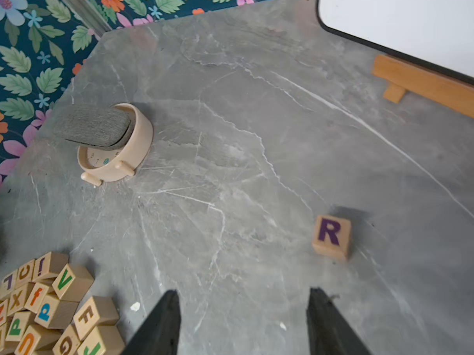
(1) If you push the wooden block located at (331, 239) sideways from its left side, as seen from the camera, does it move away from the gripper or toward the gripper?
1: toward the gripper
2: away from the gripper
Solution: 2
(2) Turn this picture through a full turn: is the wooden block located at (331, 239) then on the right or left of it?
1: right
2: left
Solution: 1
